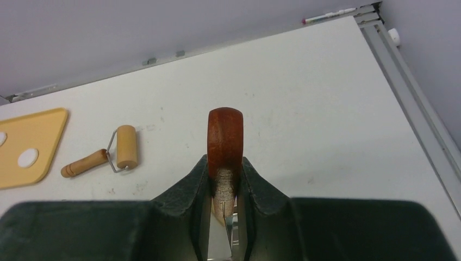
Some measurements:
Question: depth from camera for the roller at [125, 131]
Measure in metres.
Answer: Approx. 0.521 m.

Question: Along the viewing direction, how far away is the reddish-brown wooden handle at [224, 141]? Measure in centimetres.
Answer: Approx. 10.3 cm.

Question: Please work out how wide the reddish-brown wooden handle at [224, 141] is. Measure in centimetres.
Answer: Approx. 1.6 cm.

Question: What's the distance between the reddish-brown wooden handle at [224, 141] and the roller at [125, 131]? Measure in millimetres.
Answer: Approx. 476 mm.

